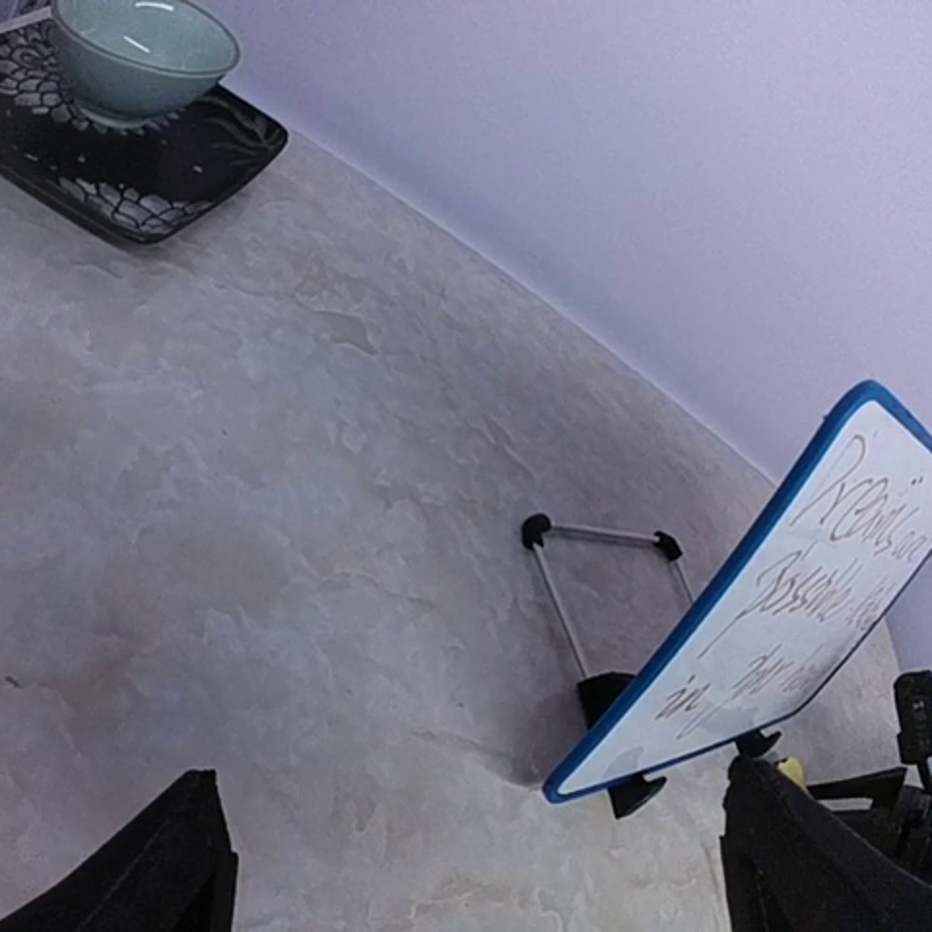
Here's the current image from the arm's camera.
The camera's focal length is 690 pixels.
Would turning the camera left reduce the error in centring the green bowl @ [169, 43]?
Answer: yes
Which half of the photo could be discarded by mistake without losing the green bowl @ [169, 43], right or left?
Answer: right
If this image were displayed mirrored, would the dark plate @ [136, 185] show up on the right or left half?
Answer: right
